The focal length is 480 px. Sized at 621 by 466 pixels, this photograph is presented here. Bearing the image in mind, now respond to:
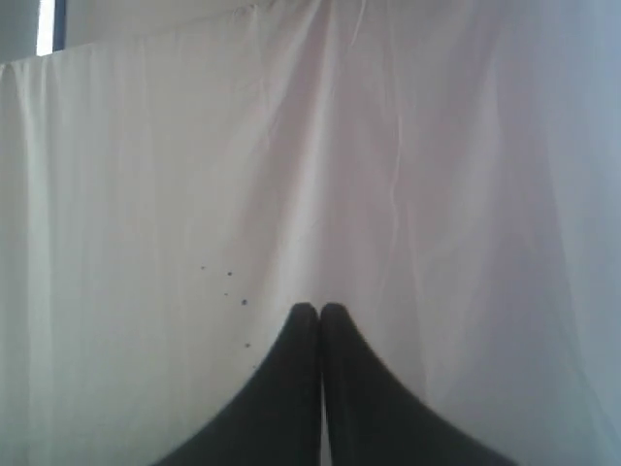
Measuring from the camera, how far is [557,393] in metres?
0.749

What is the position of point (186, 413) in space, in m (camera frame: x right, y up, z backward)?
(-0.239, -0.390, -0.938)

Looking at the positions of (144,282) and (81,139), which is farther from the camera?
(81,139)

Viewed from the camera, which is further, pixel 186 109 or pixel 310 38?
pixel 186 109

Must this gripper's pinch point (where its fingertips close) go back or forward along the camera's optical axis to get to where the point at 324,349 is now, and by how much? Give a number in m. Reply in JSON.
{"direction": "back", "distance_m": 0.018}

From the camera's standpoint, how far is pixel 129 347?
99.0 cm

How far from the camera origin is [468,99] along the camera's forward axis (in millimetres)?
827

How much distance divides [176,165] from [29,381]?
57.8 cm

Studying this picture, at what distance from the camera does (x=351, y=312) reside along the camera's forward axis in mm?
852

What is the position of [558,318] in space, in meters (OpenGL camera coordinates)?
(0.390, -0.167, -0.756)

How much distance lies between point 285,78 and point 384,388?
899 millimetres

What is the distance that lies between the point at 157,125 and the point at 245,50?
9.60 inches

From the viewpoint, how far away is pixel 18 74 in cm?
114.7

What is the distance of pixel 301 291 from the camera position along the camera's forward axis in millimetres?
887

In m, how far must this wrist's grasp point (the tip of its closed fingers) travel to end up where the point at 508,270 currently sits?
0.739

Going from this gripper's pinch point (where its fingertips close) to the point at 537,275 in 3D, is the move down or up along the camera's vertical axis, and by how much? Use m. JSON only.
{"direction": "down", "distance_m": 0.066}

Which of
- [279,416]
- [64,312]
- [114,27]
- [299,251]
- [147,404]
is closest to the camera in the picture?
[279,416]

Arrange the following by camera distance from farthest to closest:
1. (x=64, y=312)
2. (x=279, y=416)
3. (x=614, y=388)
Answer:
1. (x=64, y=312)
2. (x=614, y=388)
3. (x=279, y=416)

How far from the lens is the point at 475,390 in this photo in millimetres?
783

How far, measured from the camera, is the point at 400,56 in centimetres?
87.0

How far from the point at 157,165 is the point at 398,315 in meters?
0.578

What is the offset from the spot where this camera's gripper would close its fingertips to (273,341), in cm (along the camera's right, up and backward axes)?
(-7.0, -20.8, -78.1)

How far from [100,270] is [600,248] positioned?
0.943 metres

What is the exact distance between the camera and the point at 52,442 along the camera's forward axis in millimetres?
1025

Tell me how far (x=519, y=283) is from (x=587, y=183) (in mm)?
190

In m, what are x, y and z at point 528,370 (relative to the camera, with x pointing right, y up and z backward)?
(0.346, -0.249, -0.763)

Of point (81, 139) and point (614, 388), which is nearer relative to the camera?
point (614, 388)
